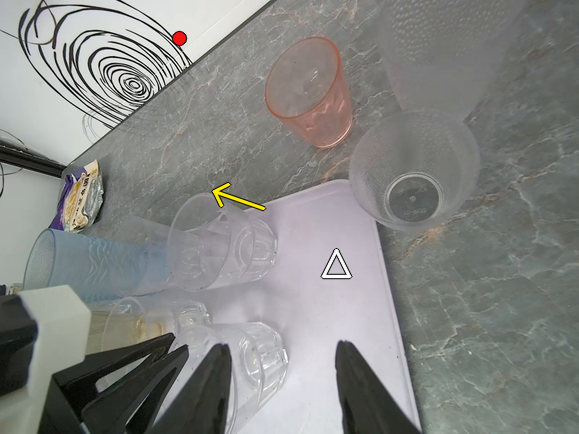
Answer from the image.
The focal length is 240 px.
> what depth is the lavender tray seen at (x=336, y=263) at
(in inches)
9.6 inches
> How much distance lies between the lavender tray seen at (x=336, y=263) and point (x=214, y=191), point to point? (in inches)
8.2 inches
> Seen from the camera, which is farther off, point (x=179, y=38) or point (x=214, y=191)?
point (x=179, y=38)
